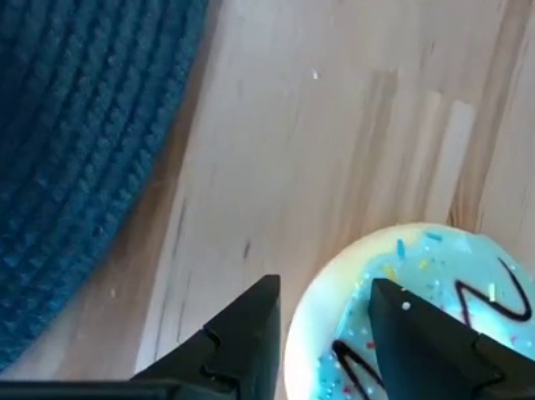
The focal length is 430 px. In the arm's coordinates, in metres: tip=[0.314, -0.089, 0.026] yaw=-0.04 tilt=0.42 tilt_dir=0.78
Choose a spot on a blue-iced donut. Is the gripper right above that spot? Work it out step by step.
Blue-iced donut: pixel (488, 276)
Spot straight below the gripper: (333, 299)
Gap right in the picture ≈ 0.042 m
Gap up in the picture ≈ 0.005 m
Picture right, in the arm's axes = (cos(yaw), sin(yaw)) = (cos(-0.04), sin(-0.04)) = (0.999, -0.040)
Picture up, in the arm's axes = (-sin(yaw), cos(yaw)) = (0.040, 0.999)
Move = gap right × picture right + gap up × picture up = 0.042 × (0.999, -0.040) + 0.005 × (0.040, 0.999) = (0.042, 0.003) m
Target = tip + move = (0.314, -0.089) + (0.042, 0.003) = (0.356, -0.086) m
Length of the move = √(0.042² + 0.003²) = 0.042 m
Lined up (within 0.02 m)? 0.042 ≥ 0.02, so no
